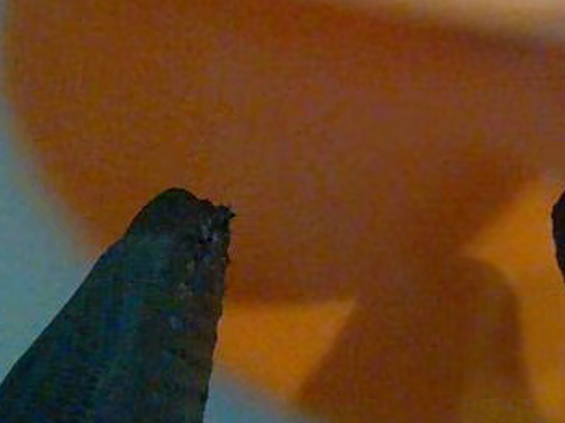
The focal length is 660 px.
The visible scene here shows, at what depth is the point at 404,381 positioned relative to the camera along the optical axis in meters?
0.104

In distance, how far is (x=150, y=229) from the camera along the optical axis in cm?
8.7

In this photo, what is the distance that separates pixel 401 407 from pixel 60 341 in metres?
0.055

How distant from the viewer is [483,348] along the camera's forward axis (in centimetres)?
10.6

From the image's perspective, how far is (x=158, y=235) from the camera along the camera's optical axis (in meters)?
0.085

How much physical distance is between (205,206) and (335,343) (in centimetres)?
3.2

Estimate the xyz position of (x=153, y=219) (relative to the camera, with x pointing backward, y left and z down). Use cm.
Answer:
(-9.0, 1.7, 0.1)

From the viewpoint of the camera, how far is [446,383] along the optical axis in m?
0.103

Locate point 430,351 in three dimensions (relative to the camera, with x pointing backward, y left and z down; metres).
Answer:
(-0.105, -0.024, 0.023)

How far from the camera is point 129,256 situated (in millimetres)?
81

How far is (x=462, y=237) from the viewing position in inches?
4.38

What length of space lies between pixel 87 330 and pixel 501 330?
6.7cm

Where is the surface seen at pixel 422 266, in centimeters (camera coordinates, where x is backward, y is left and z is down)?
(-10.9, -2.4, 0.9)

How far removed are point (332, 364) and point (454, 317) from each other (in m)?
0.021

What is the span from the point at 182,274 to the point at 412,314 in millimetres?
43

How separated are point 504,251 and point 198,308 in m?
0.055

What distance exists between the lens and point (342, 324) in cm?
10.7

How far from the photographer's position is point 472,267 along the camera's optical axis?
0.357 feet
